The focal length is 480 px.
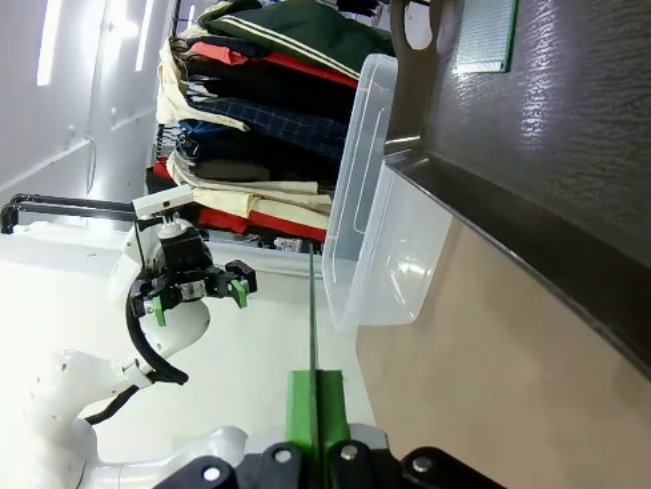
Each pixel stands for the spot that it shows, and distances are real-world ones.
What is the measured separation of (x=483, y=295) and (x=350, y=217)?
0.898 feet

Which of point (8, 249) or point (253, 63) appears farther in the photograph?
point (8, 249)

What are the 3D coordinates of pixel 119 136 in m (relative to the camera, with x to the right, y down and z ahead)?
(-1.983, -1.058, 4.271)

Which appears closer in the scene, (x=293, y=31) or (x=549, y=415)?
(x=549, y=415)

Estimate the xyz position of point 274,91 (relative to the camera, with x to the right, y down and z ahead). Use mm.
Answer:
(-167, -514, 1549)

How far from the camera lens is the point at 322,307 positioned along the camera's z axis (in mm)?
1818

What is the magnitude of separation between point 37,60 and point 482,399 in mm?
3031

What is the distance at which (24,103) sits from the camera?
2.365 metres

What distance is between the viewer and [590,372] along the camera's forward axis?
282mm

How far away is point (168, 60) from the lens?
1609 mm

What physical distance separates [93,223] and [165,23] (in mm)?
3727

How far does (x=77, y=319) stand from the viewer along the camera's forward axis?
1725 millimetres

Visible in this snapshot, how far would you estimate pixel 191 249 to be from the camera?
58.6 cm

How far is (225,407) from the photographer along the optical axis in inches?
75.39

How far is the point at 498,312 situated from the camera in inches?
16.35

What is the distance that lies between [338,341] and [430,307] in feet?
4.377

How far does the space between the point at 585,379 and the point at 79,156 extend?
3829mm

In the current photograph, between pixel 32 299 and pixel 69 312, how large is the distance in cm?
17.5

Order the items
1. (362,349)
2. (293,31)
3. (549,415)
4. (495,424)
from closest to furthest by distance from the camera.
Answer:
(549,415) → (495,424) → (362,349) → (293,31)

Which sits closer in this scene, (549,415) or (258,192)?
(549,415)

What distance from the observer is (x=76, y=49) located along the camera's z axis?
2.907 m

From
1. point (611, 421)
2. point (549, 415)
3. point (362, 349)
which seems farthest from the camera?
point (362, 349)

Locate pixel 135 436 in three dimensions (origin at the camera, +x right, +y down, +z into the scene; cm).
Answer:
(-86.4, 86.8, 194.4)
